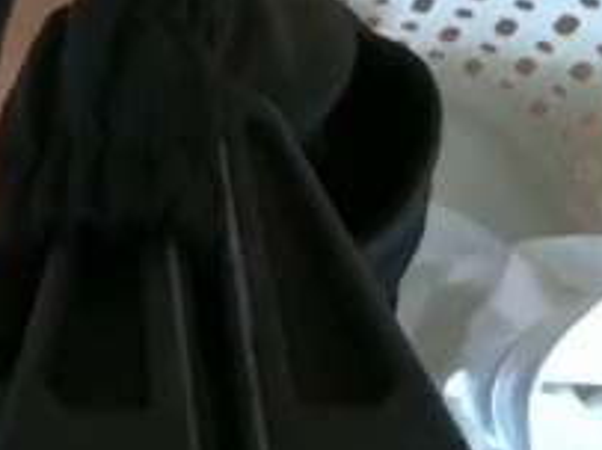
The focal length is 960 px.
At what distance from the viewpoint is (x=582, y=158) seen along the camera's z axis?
33.04 inches

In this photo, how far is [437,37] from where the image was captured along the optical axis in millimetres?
820

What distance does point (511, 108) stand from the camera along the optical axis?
86.3cm

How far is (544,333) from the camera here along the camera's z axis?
491mm

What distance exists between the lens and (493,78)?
852 millimetres

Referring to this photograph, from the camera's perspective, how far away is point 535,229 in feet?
2.82
